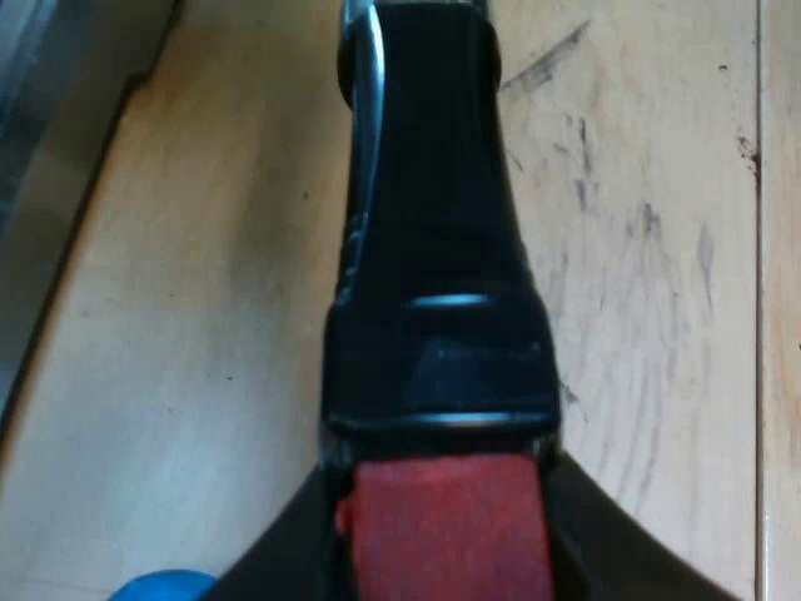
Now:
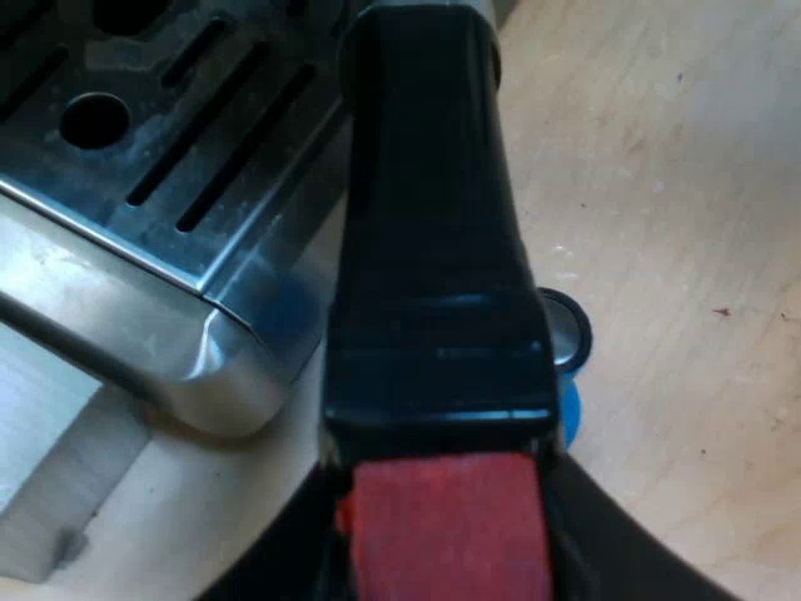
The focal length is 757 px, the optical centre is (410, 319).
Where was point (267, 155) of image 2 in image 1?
out of view
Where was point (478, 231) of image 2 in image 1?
moved
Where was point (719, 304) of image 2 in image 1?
hidden
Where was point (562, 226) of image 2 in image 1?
[207, 410]
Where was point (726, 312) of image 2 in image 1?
hidden
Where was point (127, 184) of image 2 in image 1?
out of view
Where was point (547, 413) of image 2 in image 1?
on the gripper
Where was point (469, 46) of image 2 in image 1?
moved
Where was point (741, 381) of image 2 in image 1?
hidden
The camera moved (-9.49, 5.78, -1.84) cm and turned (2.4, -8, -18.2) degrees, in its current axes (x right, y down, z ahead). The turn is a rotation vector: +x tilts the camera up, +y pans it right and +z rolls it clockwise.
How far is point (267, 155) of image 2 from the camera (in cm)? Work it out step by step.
In image 1: out of view, so can't triangulate
Depth by eye ≈ 21.3 cm
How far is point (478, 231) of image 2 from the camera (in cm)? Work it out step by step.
In image 1: it moved, so can't triangulate
Depth by eye ≈ 9.2 cm
